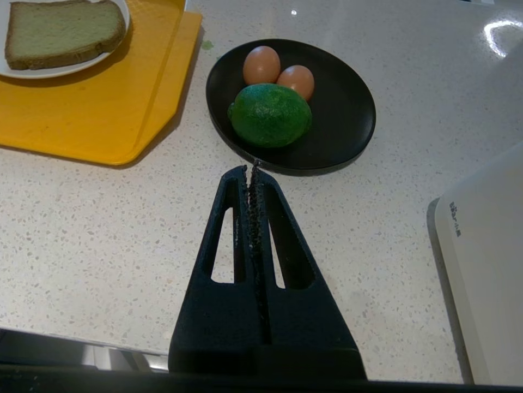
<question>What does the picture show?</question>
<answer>A black gripper points across a speckled white counter at a black plate with two brown eggs and a green fruit-like item, with bread on a white plate on a yellow tray to the left and a white object to the right.</answer>
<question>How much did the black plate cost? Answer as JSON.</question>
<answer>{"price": null, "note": "can't tell from the photo"}</answer>
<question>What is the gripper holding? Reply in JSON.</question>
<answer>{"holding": null}</answer>
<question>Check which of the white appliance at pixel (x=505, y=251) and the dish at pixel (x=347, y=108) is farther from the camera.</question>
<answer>the dish</answer>
